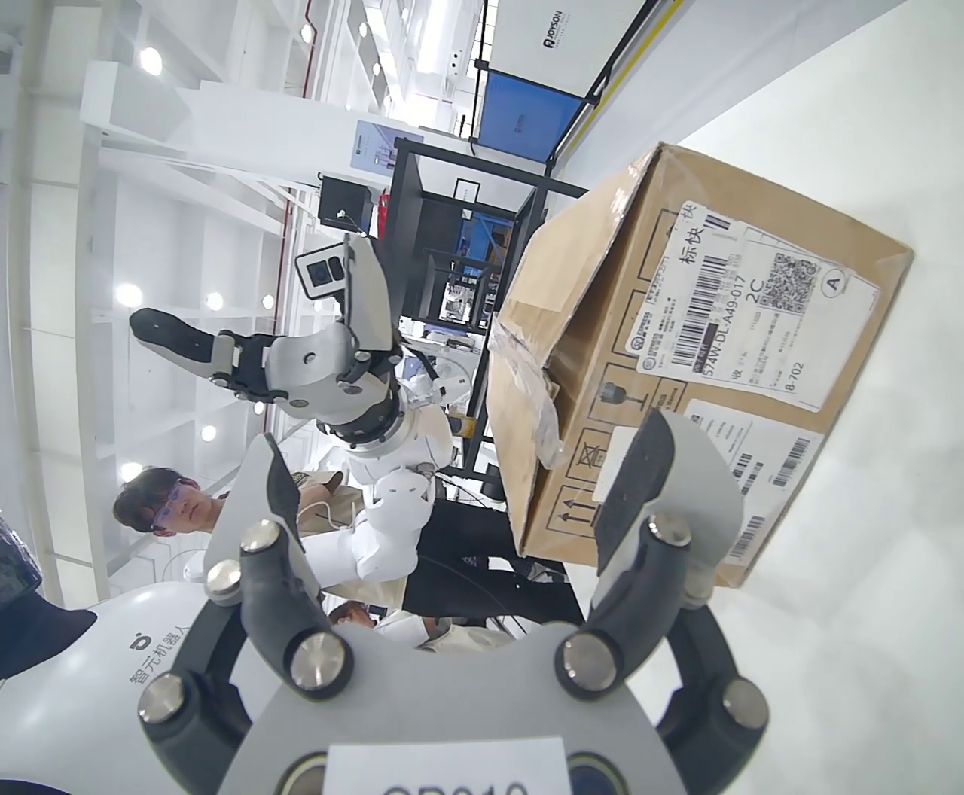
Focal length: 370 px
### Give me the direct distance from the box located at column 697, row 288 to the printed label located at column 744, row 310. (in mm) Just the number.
30

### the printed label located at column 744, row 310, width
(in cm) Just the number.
8.2

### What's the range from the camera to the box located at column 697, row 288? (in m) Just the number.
0.184

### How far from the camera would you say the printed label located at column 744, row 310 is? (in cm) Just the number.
18.7

